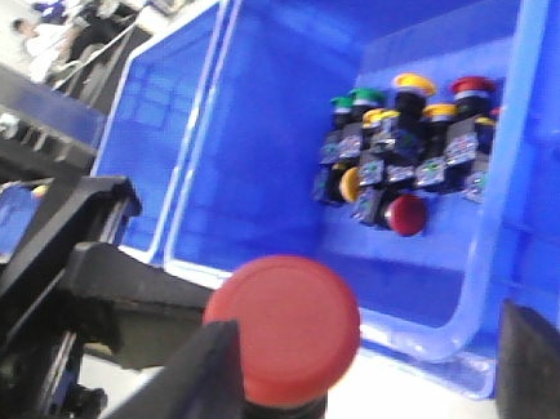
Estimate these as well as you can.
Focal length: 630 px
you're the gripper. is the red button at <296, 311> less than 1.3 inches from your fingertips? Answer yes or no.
no
